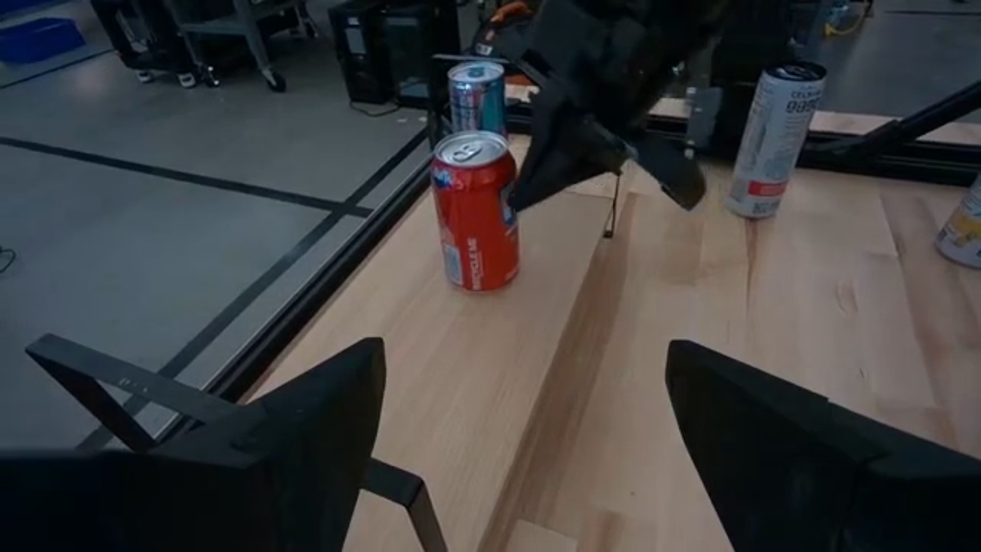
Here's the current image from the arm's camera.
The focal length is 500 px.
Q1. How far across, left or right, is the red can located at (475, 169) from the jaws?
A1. Left: 24 mm

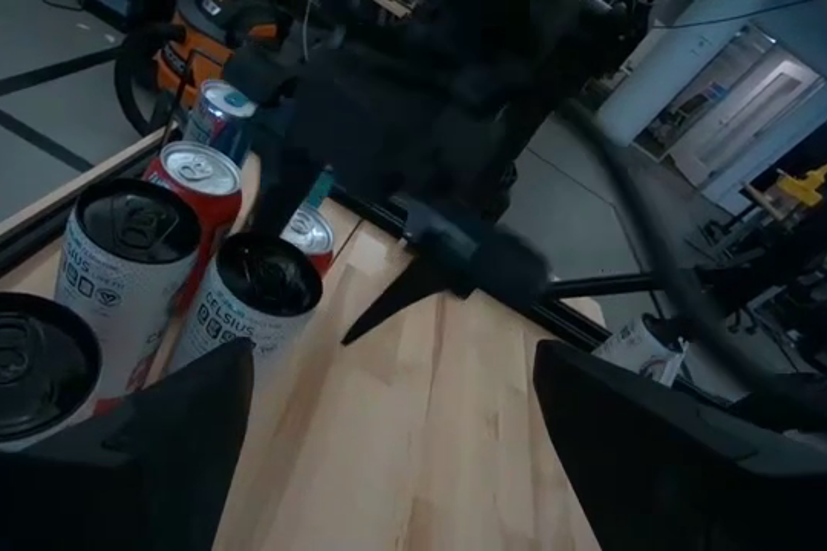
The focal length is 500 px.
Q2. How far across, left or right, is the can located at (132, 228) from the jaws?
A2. Left: 112 mm

